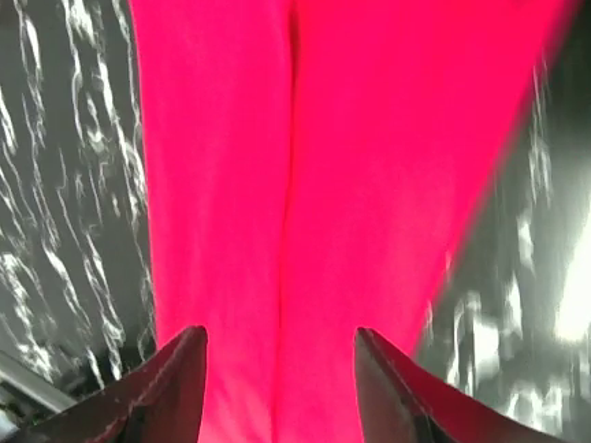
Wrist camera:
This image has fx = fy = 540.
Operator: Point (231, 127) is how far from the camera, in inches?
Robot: around 11.6 in
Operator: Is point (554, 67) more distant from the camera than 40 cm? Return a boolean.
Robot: false
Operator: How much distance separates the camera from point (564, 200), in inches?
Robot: around 8.9 in
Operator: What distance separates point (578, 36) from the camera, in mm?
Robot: around 204 mm
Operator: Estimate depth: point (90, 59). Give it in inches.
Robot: around 13.7 in
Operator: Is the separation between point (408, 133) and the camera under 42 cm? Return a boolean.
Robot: true
